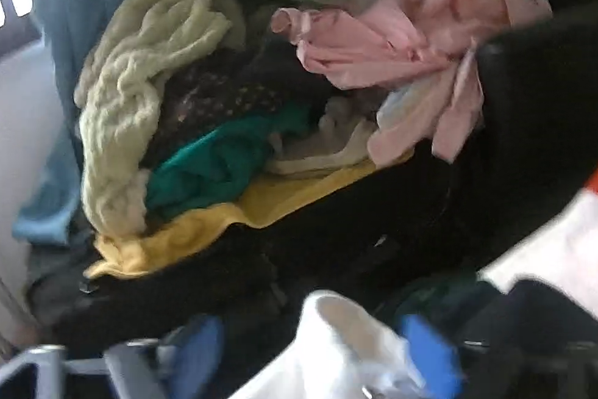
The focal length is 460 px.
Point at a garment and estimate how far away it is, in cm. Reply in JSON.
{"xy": [214, 168], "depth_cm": 76.7}
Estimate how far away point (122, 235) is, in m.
0.79
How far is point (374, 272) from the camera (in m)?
0.80
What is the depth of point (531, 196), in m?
0.81
